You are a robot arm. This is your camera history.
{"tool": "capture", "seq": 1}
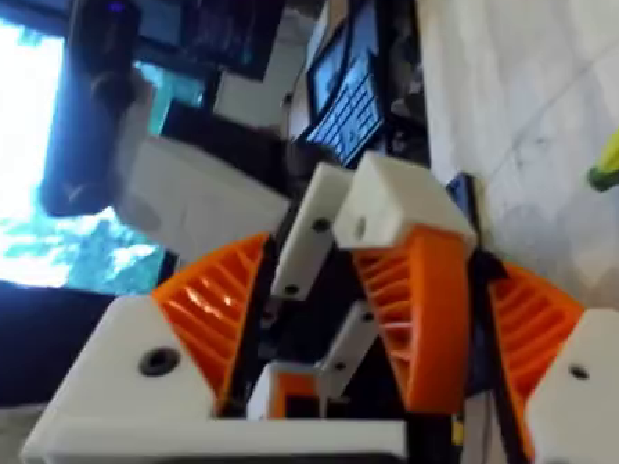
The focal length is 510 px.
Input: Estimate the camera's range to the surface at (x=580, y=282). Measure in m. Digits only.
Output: 0.303
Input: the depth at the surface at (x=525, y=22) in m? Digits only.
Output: 0.428
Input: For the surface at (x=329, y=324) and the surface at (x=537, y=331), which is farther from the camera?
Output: surface at (x=329, y=324)
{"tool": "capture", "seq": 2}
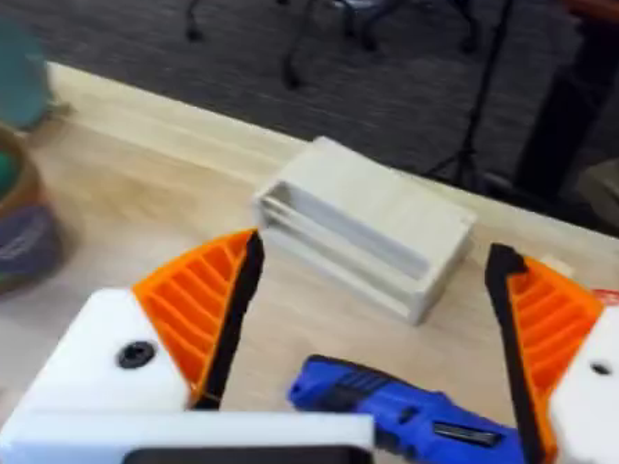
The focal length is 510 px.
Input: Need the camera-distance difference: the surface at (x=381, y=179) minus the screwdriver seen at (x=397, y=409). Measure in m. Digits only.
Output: 0.125
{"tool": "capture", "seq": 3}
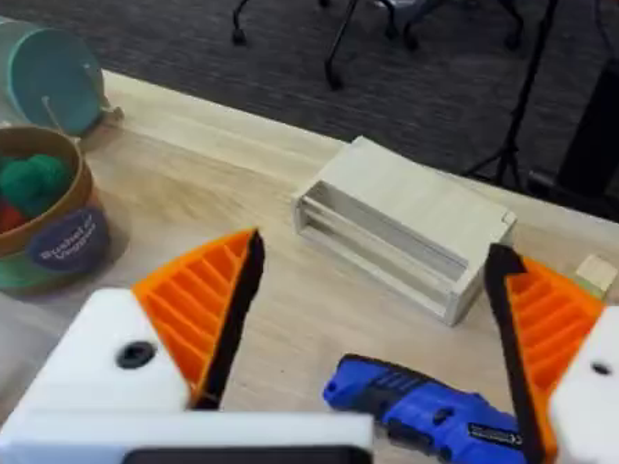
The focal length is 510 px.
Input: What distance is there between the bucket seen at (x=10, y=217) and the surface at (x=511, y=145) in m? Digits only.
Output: 1.373
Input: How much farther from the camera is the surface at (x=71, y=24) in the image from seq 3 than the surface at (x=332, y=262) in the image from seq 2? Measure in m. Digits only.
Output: 2.082
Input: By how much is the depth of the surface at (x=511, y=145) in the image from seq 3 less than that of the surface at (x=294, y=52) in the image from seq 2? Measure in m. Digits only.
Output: 0.577
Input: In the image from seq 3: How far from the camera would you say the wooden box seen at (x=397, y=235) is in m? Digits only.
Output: 0.462
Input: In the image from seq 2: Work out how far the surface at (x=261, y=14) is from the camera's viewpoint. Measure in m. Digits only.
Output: 2.463
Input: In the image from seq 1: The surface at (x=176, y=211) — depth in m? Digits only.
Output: 0.270
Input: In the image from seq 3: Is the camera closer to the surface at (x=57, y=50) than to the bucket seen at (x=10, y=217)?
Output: No
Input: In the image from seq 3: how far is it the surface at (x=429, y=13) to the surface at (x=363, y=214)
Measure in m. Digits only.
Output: 2.307
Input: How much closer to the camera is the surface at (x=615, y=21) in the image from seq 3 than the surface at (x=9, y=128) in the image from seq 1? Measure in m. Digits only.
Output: 0.369
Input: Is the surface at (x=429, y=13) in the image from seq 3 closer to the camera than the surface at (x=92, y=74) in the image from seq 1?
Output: No
